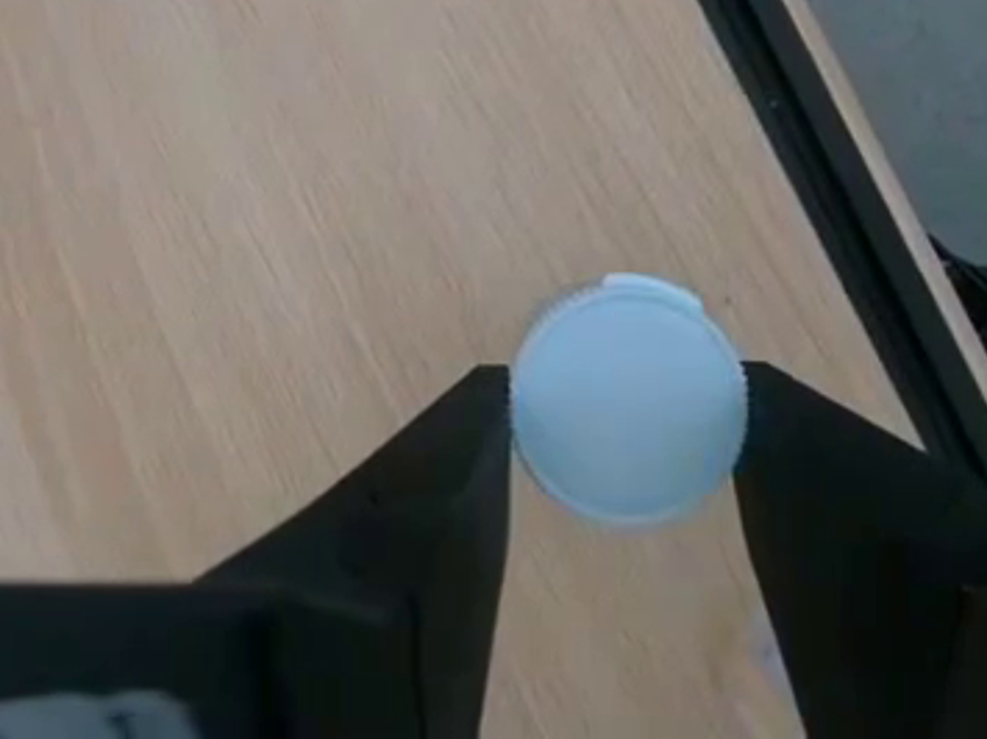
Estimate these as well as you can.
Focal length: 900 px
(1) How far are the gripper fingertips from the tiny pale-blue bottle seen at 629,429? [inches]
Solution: 0.6 inches.
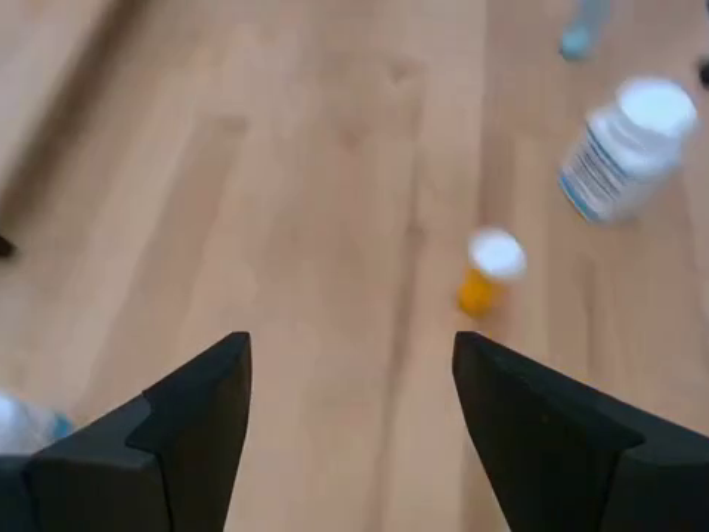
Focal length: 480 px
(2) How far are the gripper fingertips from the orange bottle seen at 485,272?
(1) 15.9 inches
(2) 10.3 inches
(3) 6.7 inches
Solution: 3
